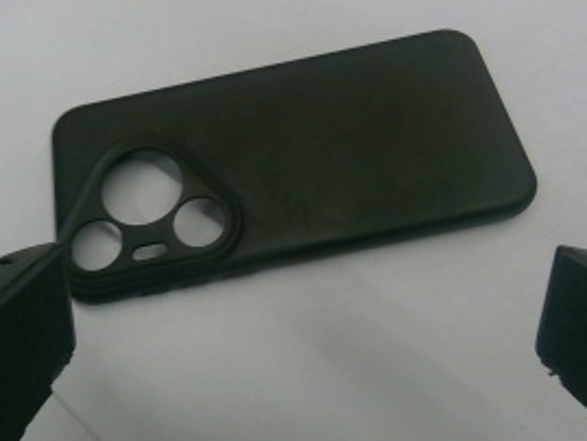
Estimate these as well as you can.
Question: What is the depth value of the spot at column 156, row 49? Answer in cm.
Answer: 19.7

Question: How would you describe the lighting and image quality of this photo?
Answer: The photo is dimly lit and a bit soft and grainy.

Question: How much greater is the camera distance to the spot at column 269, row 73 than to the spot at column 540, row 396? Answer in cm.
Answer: 3.4

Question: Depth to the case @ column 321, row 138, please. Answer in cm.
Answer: 17.1

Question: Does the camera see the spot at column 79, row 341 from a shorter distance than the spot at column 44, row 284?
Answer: Nope.

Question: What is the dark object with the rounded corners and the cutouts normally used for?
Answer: It is normally used to protect a phone from scratches and knocks.

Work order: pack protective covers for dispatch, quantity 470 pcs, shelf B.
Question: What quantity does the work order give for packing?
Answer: 470 pcs

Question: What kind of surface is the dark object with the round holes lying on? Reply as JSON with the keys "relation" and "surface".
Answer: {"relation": "on", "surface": "plain pale surface"}

